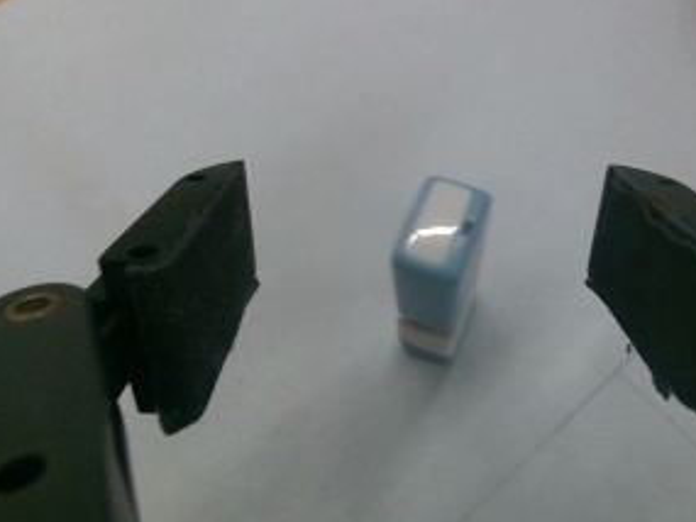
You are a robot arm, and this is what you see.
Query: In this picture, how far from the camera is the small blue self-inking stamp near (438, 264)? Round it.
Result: 10 centimeters
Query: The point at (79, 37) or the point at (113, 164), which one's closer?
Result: the point at (113, 164)
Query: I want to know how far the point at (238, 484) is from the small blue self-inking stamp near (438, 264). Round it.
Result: 9 centimeters
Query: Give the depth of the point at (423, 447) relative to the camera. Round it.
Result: 14 centimeters
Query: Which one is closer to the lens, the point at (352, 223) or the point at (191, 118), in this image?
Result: the point at (352, 223)
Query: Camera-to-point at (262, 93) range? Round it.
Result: 20 centimeters
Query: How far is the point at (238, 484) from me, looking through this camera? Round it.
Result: 14 centimeters
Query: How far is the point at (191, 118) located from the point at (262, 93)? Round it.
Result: 3 centimeters
